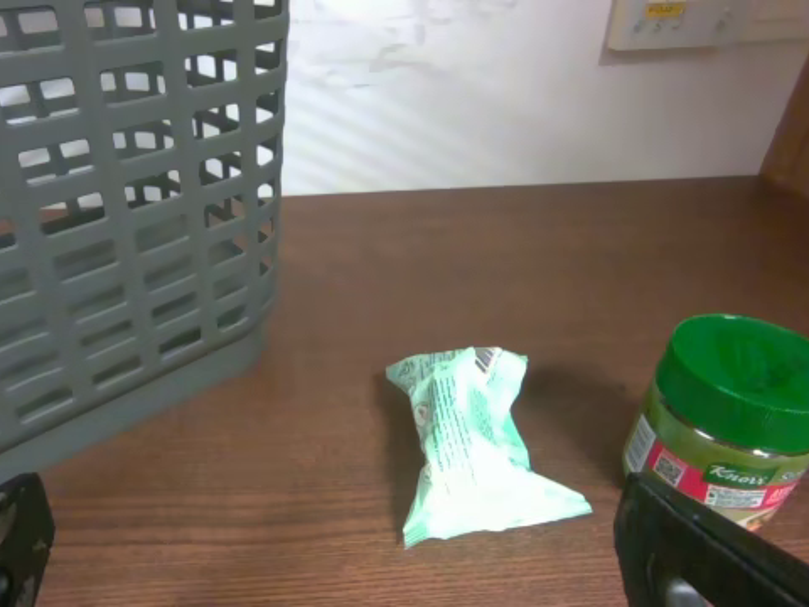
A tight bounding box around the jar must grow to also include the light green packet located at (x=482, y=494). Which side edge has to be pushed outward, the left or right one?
Left
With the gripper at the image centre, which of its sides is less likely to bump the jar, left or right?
Left
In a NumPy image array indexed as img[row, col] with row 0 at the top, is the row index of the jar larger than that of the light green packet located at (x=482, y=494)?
No
